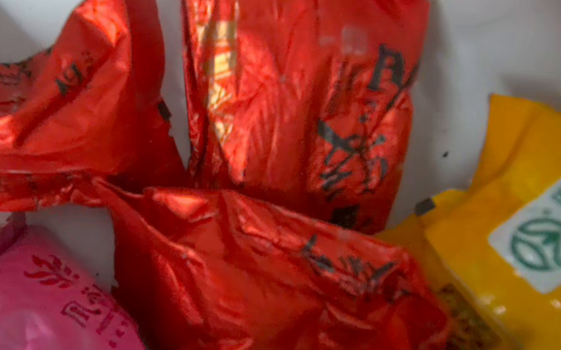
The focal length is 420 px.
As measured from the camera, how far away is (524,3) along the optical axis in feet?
0.42

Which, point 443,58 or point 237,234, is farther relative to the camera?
point 443,58

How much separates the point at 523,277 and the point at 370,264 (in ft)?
0.09

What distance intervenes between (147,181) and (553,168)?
0.09 meters

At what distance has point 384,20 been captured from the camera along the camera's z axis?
104 mm

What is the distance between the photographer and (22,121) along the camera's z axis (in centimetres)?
8.1

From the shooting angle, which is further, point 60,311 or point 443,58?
point 443,58

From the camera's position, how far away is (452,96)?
0.419 ft

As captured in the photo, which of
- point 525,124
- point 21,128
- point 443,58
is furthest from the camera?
point 443,58

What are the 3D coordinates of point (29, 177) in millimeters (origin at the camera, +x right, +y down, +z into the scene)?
(-58, 0, 87)

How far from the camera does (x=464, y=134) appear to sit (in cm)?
12.9

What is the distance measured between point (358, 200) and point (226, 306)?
0.131 ft

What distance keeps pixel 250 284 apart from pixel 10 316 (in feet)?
0.17

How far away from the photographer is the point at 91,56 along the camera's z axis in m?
0.09

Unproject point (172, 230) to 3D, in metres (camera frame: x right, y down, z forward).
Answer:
(-0.025, 0.012, 0.092)

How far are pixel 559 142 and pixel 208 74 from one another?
0.07m

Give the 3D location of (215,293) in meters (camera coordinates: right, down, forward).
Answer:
(-0.015, 0.025, 0.090)

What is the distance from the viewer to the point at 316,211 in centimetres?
10.4

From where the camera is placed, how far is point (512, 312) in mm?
87

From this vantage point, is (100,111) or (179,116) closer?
(100,111)

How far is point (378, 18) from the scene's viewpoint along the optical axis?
0.10m

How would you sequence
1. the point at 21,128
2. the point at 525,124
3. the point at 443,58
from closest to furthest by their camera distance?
the point at 21,128 < the point at 525,124 < the point at 443,58

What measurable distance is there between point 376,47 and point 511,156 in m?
0.04
